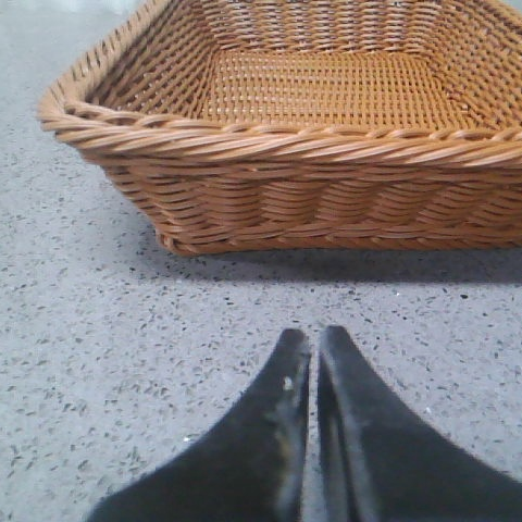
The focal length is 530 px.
Q1. Looking through the gripper camera, what's the vertical distance between the gripper's aim line and the brown basket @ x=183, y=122?
A1. up: 0.046 meters

Q2. Determine if the brown basket is positioned left of the end effector.
A2. yes

Q3. Robot, how far forward along the approach axis is the brown basket from your fingertips?
A3. ~0.078 meters

